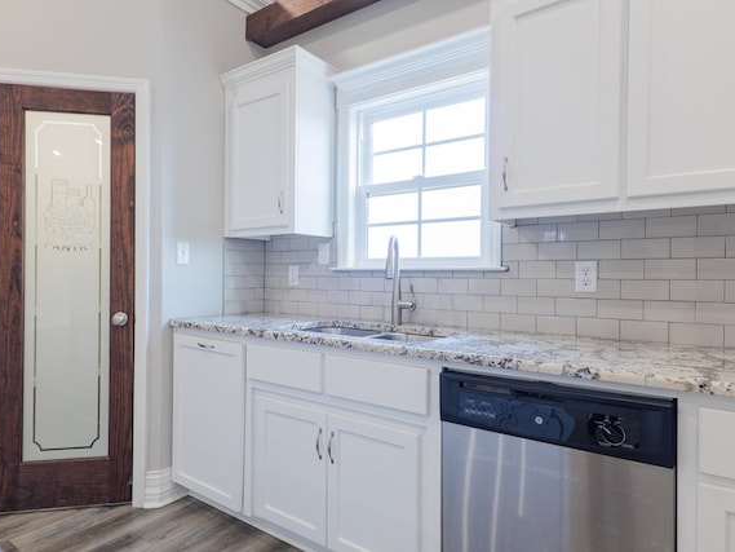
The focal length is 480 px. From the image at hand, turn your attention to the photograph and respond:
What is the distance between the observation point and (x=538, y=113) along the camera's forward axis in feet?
5.87

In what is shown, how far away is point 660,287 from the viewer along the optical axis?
1.83m

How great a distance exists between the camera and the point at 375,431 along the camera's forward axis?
1.74 m

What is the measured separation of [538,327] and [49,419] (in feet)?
7.91

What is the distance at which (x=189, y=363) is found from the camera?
244cm

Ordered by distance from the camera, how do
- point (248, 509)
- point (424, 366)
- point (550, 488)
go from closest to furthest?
point (550, 488)
point (424, 366)
point (248, 509)

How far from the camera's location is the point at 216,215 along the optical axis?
277cm

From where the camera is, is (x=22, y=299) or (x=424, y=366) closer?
(x=424, y=366)

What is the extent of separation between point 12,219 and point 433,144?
2129 mm

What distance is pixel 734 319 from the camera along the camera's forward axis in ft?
5.60

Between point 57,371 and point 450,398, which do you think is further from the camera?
point 57,371

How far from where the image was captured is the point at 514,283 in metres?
2.15

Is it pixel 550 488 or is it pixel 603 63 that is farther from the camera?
pixel 603 63

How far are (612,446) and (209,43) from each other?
2.77 metres

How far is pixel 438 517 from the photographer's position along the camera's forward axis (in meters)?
1.60

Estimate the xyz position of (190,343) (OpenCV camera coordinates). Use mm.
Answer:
(-904, 343, 2420)

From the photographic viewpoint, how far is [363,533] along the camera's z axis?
5.82ft

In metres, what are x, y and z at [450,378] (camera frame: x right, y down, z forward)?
(0.27, 0.33, 1.55)

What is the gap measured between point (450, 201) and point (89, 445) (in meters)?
2.23

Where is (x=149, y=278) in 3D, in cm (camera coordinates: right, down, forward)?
(-113, 1, 245)

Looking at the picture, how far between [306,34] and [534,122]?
1.72 m

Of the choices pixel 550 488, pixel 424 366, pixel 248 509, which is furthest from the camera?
pixel 248 509

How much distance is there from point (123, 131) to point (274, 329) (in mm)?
1336
